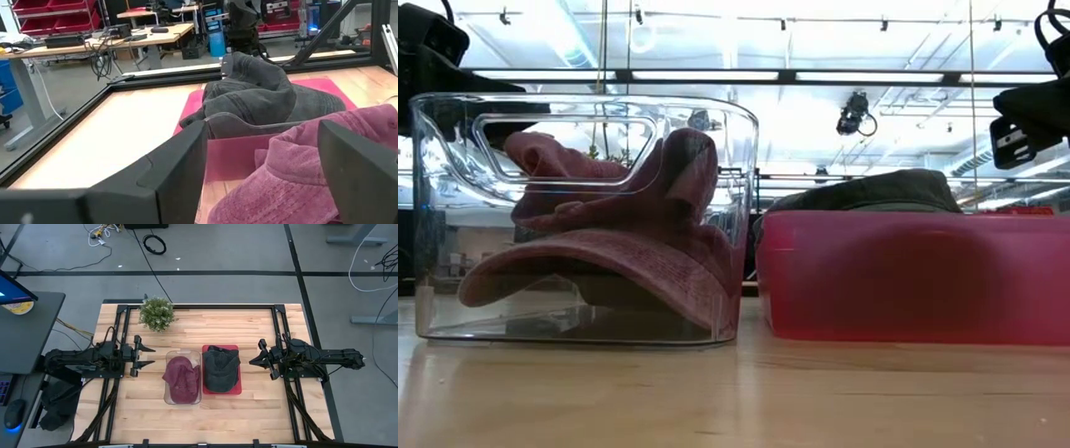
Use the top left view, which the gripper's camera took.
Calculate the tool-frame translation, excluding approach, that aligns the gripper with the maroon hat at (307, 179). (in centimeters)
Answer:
That's 4.2 centimetres to the right and 8.5 centimetres down.
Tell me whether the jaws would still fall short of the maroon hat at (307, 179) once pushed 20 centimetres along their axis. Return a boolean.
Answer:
false
